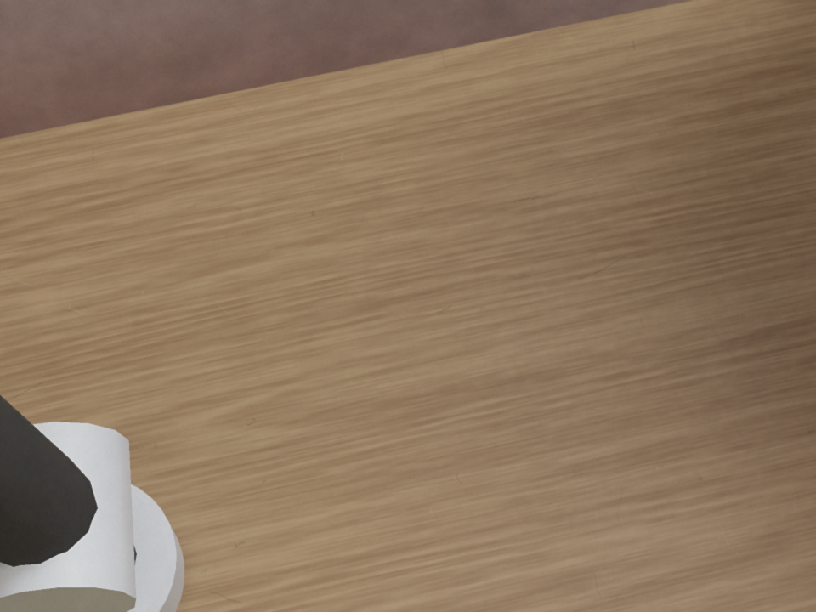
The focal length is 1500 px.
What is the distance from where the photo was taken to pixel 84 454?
2.043ft

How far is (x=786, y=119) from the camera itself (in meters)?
0.82

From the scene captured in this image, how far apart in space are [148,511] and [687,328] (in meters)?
0.29

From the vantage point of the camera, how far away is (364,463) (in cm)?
74.3

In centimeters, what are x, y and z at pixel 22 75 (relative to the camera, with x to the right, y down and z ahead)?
(-24.4, -14.6, 94.5)

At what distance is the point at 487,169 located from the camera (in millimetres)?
813

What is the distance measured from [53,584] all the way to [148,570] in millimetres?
94

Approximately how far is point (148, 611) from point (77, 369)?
146 mm

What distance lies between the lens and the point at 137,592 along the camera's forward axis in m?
0.68

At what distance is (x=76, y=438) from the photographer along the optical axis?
2.048 feet

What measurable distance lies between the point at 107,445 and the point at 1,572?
0.07 m

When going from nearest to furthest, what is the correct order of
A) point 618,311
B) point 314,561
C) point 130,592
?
point 130,592 < point 314,561 < point 618,311

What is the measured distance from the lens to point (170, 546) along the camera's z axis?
2.271 feet

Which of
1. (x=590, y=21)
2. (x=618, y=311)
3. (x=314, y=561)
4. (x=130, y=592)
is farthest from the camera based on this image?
(x=590, y=21)

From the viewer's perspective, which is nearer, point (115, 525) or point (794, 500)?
point (115, 525)

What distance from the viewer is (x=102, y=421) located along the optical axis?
0.75 metres

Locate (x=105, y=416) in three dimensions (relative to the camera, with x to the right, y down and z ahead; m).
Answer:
(-0.152, 0.056, 0.754)

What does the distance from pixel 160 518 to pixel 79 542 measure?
9.3 centimetres

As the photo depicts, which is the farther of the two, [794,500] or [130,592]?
[794,500]

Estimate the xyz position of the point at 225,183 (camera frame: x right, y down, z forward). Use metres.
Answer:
(-0.099, -0.067, 0.811)

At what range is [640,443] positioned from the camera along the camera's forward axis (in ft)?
2.45

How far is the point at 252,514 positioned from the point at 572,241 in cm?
22.2
